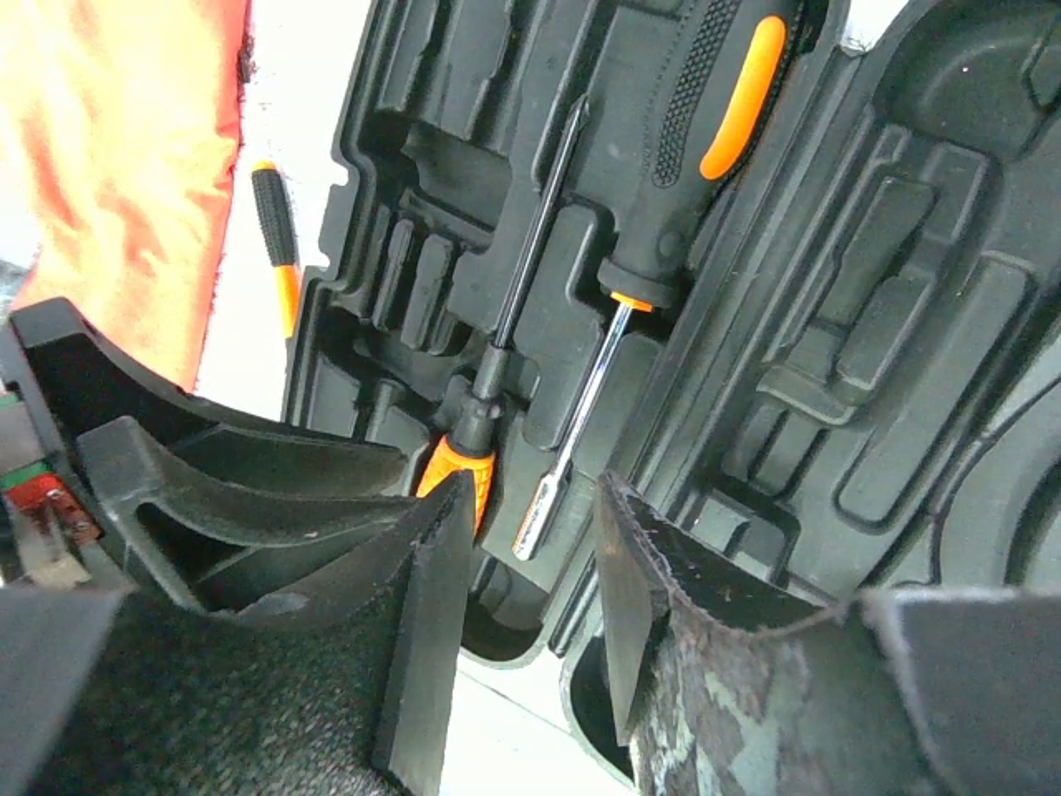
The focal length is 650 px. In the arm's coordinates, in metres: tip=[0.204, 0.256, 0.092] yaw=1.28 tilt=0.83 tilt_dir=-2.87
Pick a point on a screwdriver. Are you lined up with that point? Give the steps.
Screwdriver: pixel (723, 67)
Going straight down, the gripper lands at: (630, 433)
Offset right in the image ≈ 0.025 m
Offset up in the image ≈ 0.098 m
Image right, in the arm's axes = (cos(yaw), sin(yaw)) = (cos(1.28), sin(1.28)) = (0.287, 0.958)
Image up, in the arm's axes = (-sin(yaw), cos(yaw)) = (-0.958, 0.287)
Move = offset right × image right + offset up × image up = 0.025 × (0.287, 0.958) + 0.098 × (-0.958, 0.287) = (-0.087, 0.052) m
New position = tip + move = (0.204, 0.256) + (-0.087, 0.052) = (0.117, 0.308) m
Length of the move = √((-0.087)² + 0.052²) = 0.101 m
Lined up (within 0.02 m)? 0.101 ≥ 0.02, so no
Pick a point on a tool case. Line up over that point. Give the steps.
Tool case: pixel (838, 410)
Going straight down, the gripper lands at: (630, 433)
Offset right in the image ≈ 0.056 m
Offset up in the image ≈ 0.012 m
Image right, in the arm's axes = (cos(yaw), sin(yaw)) = (cos(1.28), sin(1.28)) = (0.287, 0.958)
Image up, in the arm's axes = (-sin(yaw), cos(yaw)) = (-0.958, 0.287)
Move = offset right × image right + offset up × image up = 0.056 × (0.287, 0.958) + 0.012 × (-0.958, 0.287) = (0.005, 0.057) m
New position = tip + move = (0.204, 0.256) + (0.005, 0.057) = (0.209, 0.313) m
Length of the move = √(0.005² + 0.057²) = 0.057 m
Lined up before the move (within 0.02 m)? 0.057 ≥ 0.02, so no
